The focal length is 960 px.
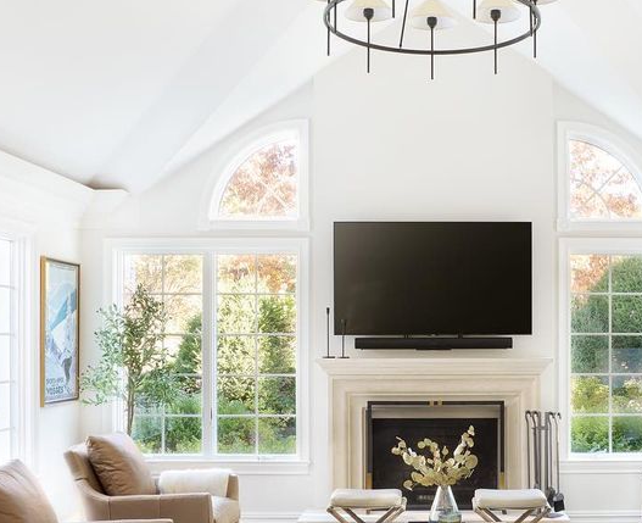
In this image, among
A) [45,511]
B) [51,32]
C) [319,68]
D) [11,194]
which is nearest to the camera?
[45,511]

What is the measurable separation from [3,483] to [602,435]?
4.53 meters

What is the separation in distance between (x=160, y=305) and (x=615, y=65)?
3697mm

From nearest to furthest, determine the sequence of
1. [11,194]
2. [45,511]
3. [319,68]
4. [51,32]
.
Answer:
[45,511]
[51,32]
[11,194]
[319,68]

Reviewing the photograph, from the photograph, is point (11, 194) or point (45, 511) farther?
point (11, 194)

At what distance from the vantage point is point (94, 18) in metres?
5.22

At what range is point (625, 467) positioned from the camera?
6.94 metres

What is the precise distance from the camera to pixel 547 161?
7190 mm

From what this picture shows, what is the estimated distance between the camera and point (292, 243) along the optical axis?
7.42m

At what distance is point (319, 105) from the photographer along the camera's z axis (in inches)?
292

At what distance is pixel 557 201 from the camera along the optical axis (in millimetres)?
7188

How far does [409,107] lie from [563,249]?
1.57 m

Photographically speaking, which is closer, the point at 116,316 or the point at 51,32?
the point at 51,32

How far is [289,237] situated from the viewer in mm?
7419

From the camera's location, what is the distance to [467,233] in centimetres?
706

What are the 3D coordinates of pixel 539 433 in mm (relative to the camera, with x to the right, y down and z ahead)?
(1609, 1267, 6889)

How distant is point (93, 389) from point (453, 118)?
337cm

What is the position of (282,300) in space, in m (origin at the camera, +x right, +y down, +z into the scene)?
(-0.29, 0.30, 7.44)

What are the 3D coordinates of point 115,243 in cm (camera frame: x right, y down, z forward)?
(-153, -12, 758)

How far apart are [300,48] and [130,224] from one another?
1940mm

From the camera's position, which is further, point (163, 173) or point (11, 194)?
point (163, 173)

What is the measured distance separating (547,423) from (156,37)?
3759mm

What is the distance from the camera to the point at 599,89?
22.0 ft
